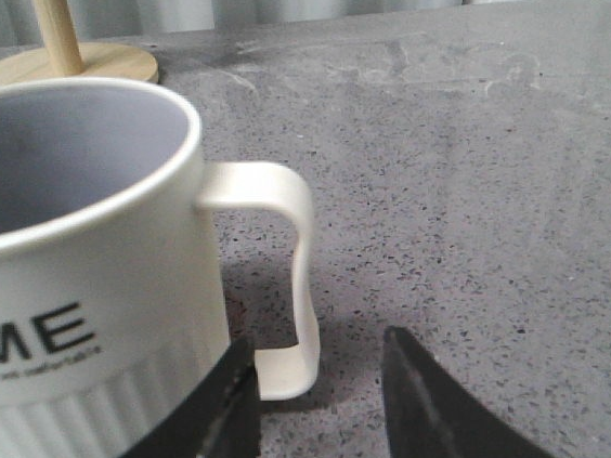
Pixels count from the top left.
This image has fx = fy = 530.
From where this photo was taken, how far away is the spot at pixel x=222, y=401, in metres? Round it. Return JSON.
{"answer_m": 0.09}

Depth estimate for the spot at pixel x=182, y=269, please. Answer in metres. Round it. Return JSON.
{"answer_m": 0.12}

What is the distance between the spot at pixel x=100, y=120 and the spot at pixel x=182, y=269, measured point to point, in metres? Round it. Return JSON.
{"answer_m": 0.06}

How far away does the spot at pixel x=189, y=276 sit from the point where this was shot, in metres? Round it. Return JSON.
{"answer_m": 0.12}

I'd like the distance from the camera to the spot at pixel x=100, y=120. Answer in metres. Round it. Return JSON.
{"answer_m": 0.15}

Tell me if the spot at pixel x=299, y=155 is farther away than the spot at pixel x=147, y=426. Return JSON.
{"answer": true}

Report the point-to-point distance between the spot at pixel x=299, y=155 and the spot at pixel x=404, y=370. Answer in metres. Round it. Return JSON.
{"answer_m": 0.23}

